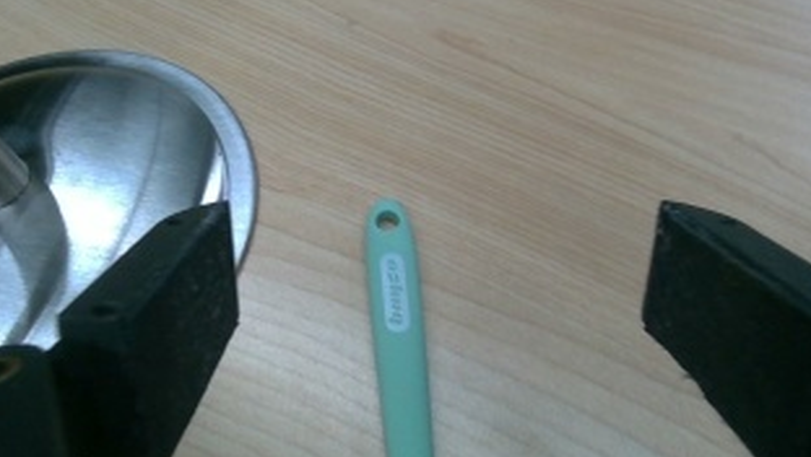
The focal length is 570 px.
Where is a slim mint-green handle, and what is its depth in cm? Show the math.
Pixel: (401, 341)
Endpoints: (375, 355), (424, 352)
Apparent size = sqrt((424 - 375)^2 + (355 - 352)^2) = 49 px
Physical size ≈ 1.4 cm
Distance from the camera = focal length * physical size / apparent size = 570 * 1.4 / 49 = 16.3 cm
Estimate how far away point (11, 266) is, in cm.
17.3
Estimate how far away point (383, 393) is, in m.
0.151
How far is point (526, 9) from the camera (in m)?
0.236
